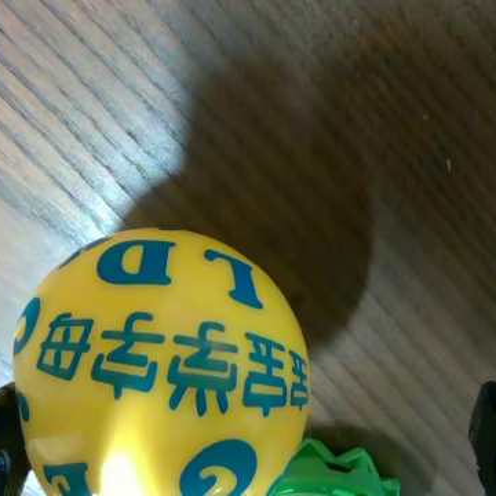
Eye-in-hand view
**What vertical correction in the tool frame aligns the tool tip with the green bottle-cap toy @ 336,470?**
1.9in down.

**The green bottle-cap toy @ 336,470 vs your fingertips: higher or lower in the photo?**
Lower.

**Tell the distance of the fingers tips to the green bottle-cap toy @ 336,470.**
2.3in.

